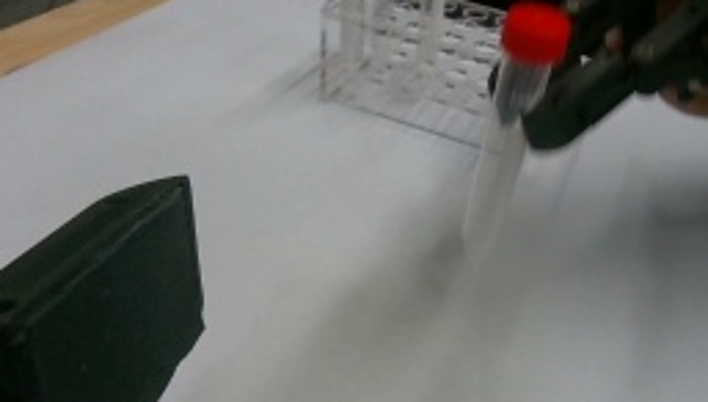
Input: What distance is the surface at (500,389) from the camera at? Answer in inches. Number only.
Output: 10.4
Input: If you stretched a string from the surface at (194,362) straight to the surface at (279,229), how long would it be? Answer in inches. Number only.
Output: 3.5
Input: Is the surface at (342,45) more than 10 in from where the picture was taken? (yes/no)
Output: yes
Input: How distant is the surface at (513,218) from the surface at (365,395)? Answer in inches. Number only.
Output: 5.8
